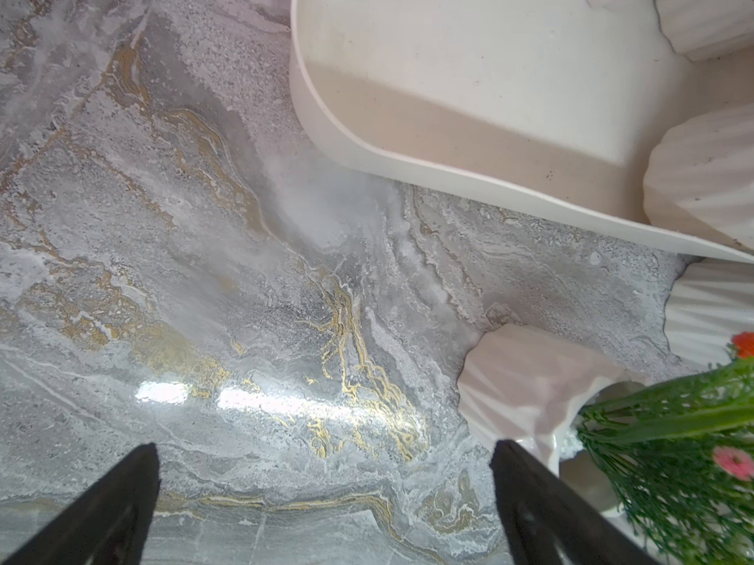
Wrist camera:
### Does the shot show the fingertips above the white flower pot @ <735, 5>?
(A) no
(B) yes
A

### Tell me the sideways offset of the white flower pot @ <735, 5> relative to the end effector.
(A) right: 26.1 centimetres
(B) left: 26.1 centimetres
A

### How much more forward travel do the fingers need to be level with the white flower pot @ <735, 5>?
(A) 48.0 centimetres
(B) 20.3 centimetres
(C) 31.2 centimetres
B

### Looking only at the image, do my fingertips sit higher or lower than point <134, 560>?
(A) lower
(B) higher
B

